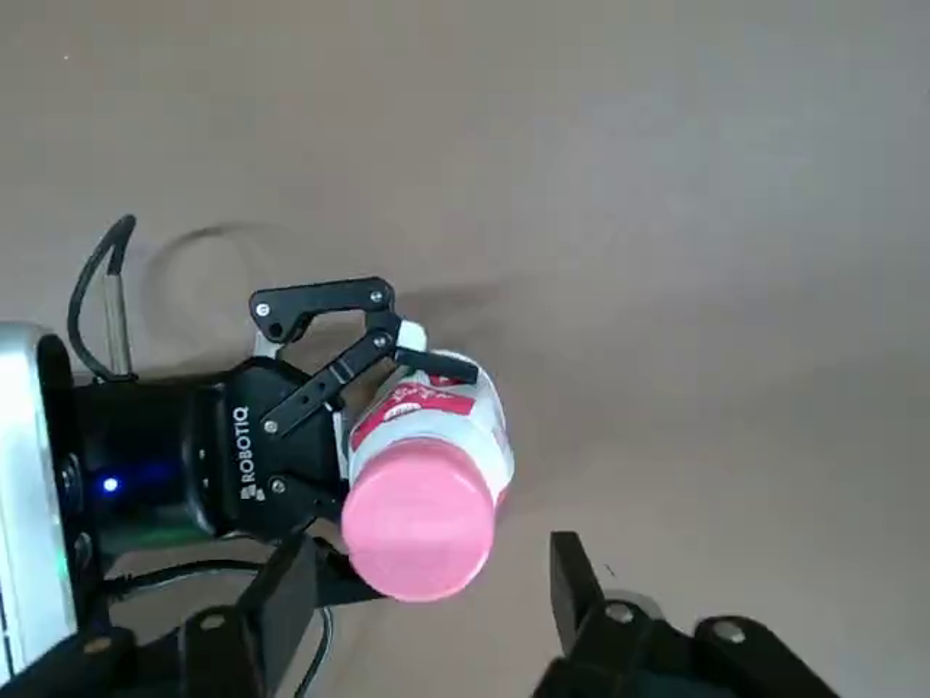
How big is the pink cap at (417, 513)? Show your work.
True size ≈ 4.1 cm
Edges: (417, 438), (417, 601)
Size in the image = 601 - 438 = 163 px
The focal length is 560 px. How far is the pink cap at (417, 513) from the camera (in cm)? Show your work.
Distance = focal length × true size / size in the image = 560 × 4.1 / 163 = 14.1 cm
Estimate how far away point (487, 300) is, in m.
0.342
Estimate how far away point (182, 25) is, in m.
0.327
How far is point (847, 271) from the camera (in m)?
0.347
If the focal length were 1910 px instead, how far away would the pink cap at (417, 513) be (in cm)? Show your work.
Distance = focal length × true size / size in the image = 1910 × 4.1 / 163 = 48.0 cm
